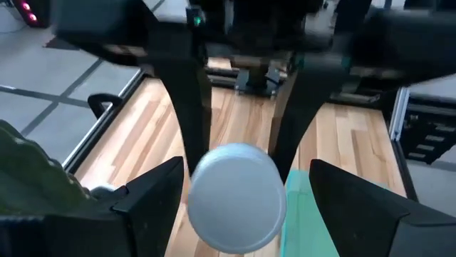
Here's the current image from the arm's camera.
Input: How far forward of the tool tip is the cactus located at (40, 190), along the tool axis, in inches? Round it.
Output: Around 3in forward.
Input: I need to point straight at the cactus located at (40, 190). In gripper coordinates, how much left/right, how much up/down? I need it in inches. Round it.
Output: It's 7in to the left and 3in down in the gripper's frame.
